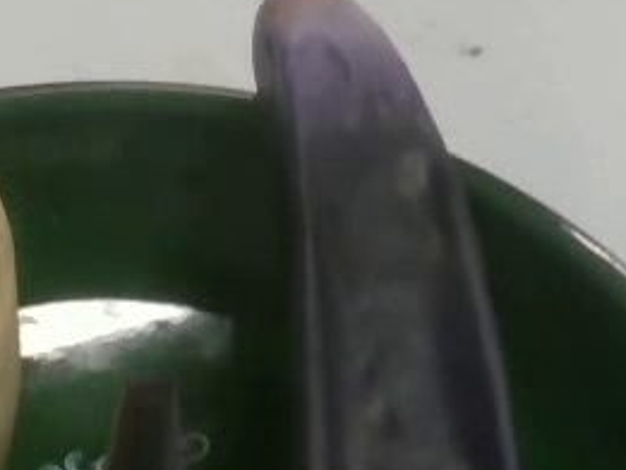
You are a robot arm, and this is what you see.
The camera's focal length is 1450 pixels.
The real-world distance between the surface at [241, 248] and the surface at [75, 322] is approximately 39 millimetres.
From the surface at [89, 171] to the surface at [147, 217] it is 16 millimetres.
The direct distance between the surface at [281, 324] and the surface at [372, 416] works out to 77 millimetres.
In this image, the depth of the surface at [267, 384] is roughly 295 millimetres.
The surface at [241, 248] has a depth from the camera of 311 millimetres.
